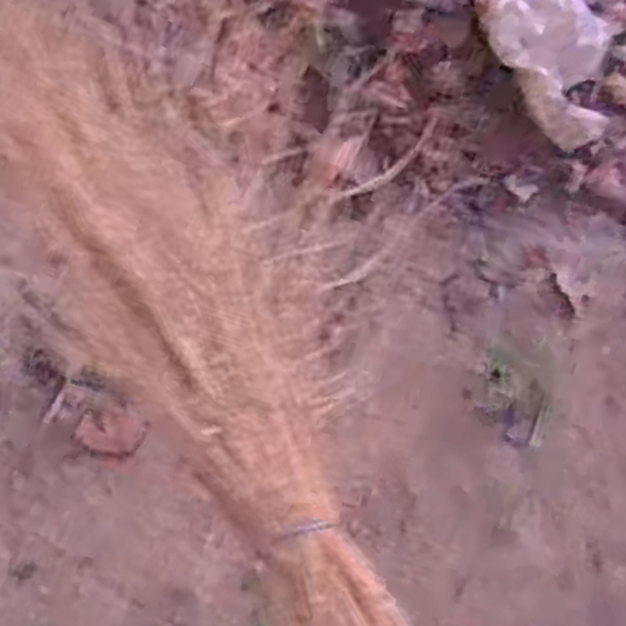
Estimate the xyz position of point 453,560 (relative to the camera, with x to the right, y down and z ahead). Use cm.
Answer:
(19.6, 34.5, 128.9)

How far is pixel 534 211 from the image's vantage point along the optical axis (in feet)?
4.783

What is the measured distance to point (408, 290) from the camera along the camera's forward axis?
1.396 m

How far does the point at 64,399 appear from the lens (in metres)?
1.300

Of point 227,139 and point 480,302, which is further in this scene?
point 480,302

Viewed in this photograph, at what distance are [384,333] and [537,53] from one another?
50.0 centimetres

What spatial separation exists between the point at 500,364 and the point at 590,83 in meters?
0.478

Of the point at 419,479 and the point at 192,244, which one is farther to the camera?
the point at 419,479

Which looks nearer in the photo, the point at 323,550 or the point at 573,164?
the point at 323,550

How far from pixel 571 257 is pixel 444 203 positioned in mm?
225

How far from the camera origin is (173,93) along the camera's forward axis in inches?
39.85

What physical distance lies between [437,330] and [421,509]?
266mm

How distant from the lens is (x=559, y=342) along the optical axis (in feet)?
4.603

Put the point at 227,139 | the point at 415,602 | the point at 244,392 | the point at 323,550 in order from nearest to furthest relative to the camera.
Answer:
the point at 323,550
the point at 244,392
the point at 227,139
the point at 415,602

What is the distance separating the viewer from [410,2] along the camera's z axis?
1.410 metres

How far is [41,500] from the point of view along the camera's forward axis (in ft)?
4.116

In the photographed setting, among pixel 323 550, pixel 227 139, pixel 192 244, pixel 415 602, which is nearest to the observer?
pixel 323 550

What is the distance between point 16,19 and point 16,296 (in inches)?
18.66

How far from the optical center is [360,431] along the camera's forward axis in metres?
1.347

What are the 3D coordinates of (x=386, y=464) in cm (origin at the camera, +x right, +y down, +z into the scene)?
(10.5, 21.9, 132.9)

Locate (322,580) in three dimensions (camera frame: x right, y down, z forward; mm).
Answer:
(6, 183, 627)

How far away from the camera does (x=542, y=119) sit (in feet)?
4.790

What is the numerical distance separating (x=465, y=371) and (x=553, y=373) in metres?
0.132
